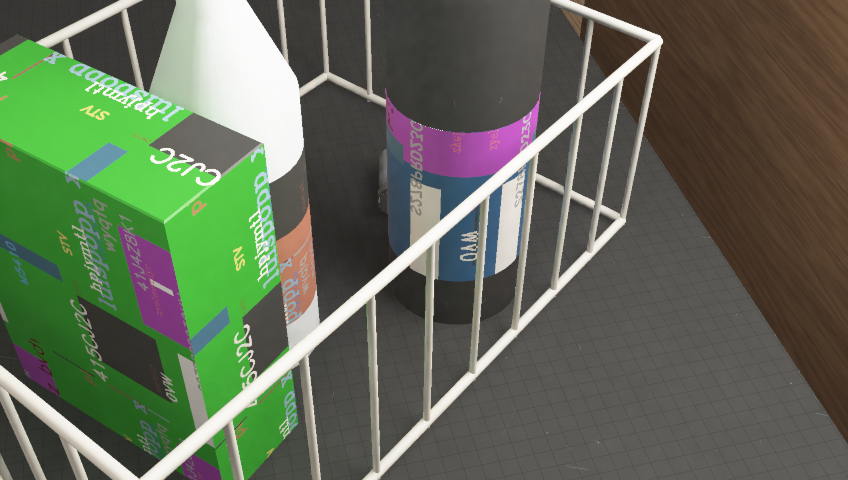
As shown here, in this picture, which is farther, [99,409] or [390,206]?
[390,206]

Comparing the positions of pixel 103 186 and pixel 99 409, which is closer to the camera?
pixel 103 186

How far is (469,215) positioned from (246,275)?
0.513 ft

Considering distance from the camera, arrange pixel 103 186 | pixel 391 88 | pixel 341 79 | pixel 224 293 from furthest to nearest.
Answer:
pixel 341 79
pixel 391 88
pixel 224 293
pixel 103 186

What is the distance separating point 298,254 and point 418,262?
3.38 inches

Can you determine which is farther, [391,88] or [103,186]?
[391,88]

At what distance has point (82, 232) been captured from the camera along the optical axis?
0.45 metres

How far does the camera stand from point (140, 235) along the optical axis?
424 mm

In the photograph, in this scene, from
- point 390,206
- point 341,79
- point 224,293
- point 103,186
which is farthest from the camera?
point 341,79

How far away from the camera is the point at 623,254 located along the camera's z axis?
697mm

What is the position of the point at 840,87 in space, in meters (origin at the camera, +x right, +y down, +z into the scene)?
(0.345, -0.126, 0.831)

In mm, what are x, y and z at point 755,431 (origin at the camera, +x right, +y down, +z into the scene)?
(195, 112, 590)

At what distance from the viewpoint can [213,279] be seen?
0.45m

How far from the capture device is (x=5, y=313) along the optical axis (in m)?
0.57

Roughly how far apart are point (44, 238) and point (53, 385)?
5.88 inches

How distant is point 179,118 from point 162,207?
0.200ft

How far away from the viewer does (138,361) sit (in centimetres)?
50.4

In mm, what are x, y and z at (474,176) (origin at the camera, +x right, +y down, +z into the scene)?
(28, -36, 563)

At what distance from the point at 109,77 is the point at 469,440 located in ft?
0.93

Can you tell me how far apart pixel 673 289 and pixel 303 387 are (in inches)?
12.45

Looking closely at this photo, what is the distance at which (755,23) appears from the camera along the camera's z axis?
3.093 feet

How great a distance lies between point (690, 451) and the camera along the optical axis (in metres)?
0.58

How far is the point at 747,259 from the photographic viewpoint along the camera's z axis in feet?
3.37
